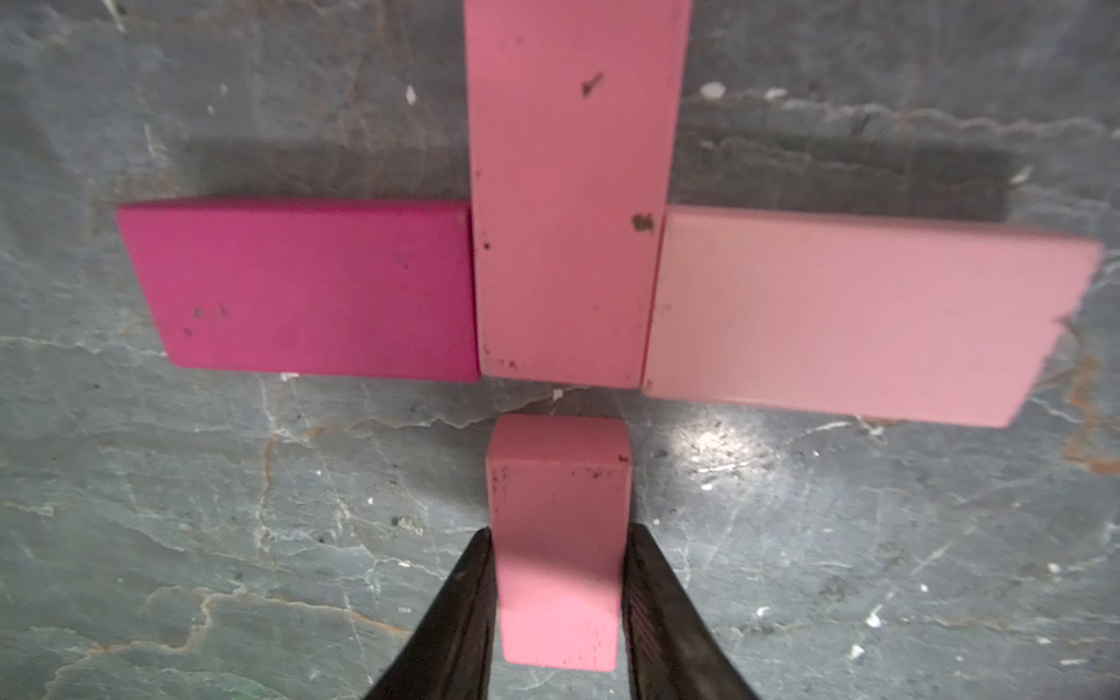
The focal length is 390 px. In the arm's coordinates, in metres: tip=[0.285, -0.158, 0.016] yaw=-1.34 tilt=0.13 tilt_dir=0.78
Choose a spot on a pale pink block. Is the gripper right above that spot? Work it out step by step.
Pale pink block: pixel (557, 462)
Spot straight below the gripper: (559, 556)
Gap right in the picture ≈ 0.001 m
Gap up in the picture ≈ 0.033 m
Picture right, in the arm's axes = (cos(yaw), sin(yaw)) = (cos(-1.34), sin(-1.34)) = (0.229, -0.973)
Picture up, in the arm's axes = (-sin(yaw), cos(yaw)) = (0.973, 0.229)
Move = gap right * picture right + gap up * picture up = 0.001 * (0.229, -0.973) + 0.033 * (0.973, 0.229) = (0.032, 0.007) m
Target = tip + move = (0.285, -0.158) + (0.032, 0.007) = (0.317, -0.151) m
Distance to move = sqrt(0.032^2 + 0.007^2) = 0.033 m
Lined up (within 0.02 m)? 0.033 >= 0.02, so no
